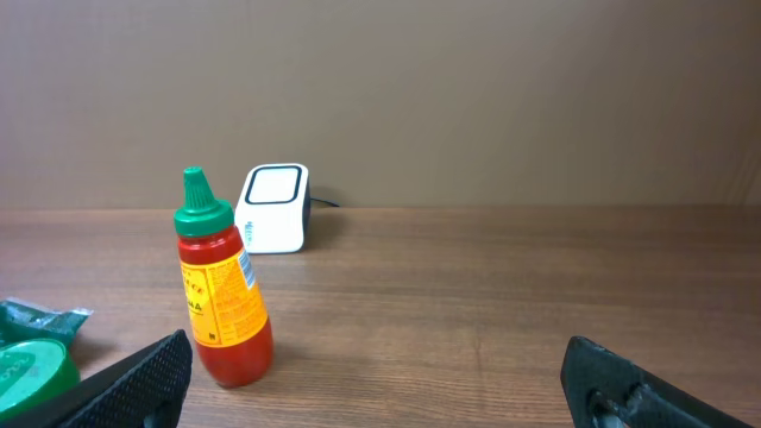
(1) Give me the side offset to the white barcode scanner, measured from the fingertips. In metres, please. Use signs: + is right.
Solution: -0.140
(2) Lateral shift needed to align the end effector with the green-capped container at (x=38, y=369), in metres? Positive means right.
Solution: -0.210
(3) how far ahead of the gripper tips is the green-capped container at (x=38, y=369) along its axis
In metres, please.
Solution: 0.102
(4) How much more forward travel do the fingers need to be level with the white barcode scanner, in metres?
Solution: 0.401
